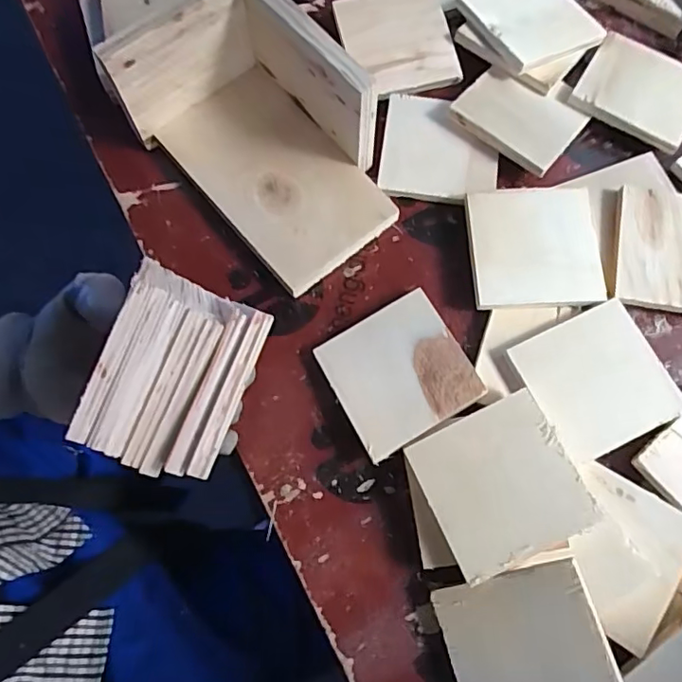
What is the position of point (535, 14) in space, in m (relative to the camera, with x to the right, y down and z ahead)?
(0.159, -0.266, 0.459)

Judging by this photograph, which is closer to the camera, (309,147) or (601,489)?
(601,489)

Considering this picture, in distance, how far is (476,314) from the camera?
0.410m

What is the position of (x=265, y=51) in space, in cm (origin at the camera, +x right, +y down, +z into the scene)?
(-5.8, -22.2, 43.2)

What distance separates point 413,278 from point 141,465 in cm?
23.4

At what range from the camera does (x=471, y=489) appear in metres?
0.352

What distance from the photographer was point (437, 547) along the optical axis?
13.82 inches

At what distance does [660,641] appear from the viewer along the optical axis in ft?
1.125

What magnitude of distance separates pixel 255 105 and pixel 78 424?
28.8 cm

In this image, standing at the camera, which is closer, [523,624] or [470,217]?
[523,624]

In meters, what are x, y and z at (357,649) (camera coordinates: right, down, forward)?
(0.010, 0.195, 0.356)

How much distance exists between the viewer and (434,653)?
35.5cm

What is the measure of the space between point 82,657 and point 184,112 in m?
0.418

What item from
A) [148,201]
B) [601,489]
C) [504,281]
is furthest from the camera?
[148,201]

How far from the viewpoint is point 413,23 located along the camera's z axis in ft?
1.498

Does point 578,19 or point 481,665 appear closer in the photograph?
point 481,665

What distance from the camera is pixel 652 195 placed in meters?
0.419

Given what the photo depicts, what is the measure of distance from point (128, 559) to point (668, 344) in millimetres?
456

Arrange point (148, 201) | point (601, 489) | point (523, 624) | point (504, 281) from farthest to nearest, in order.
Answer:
point (148, 201)
point (504, 281)
point (601, 489)
point (523, 624)

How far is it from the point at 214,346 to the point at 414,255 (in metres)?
0.201

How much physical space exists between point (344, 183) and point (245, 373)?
0.660ft

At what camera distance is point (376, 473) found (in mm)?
385

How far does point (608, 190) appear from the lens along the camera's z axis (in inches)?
16.72
